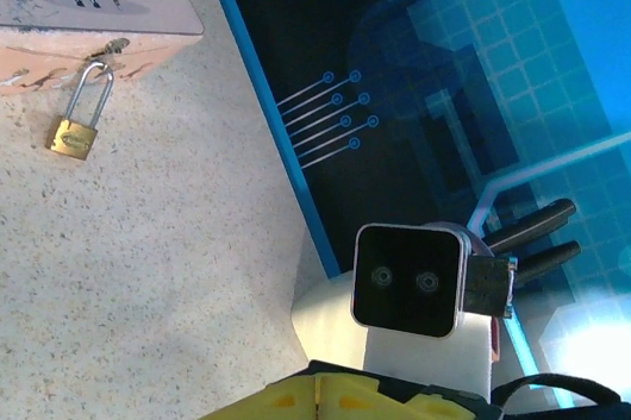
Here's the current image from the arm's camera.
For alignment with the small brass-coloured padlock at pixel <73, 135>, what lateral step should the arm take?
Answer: I'd say 18.0 centimetres to the left.
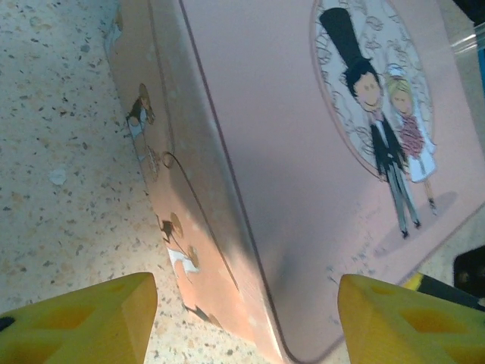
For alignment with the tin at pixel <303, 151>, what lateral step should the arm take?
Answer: I'd say 2.2 centimetres to the right.
